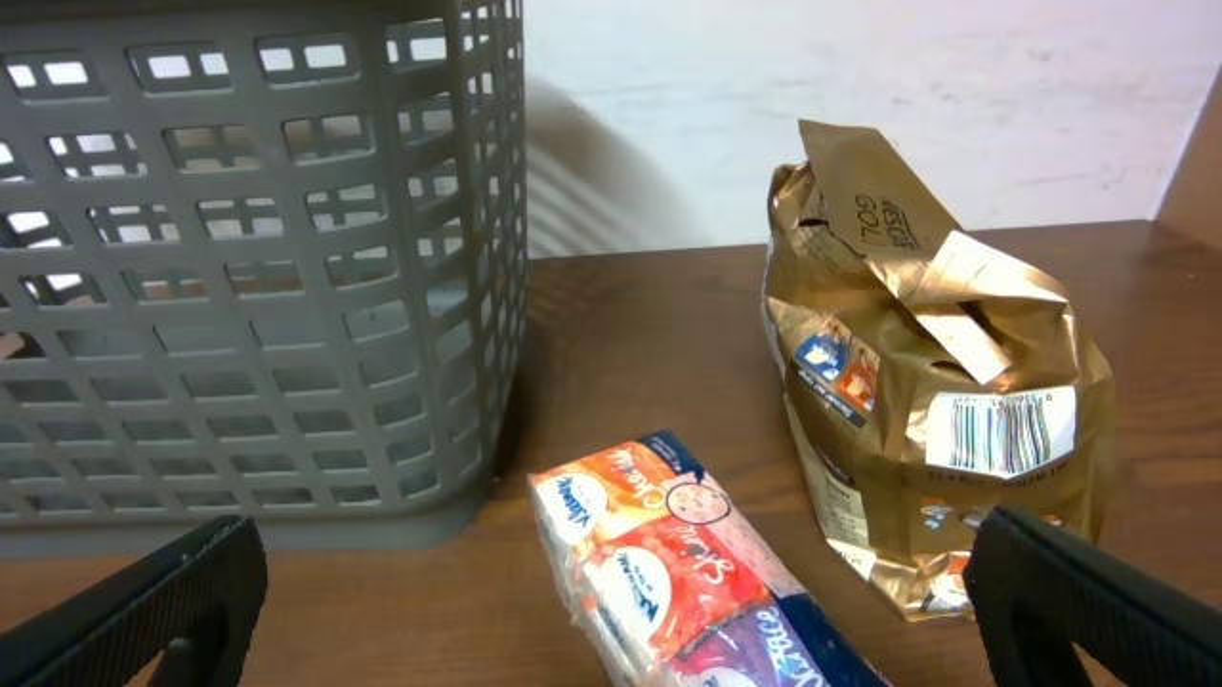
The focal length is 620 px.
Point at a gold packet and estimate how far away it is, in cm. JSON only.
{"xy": [944, 365], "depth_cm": 21.4}
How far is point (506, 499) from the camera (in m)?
0.342
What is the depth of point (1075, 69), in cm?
53.8
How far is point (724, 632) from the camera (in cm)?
20.4
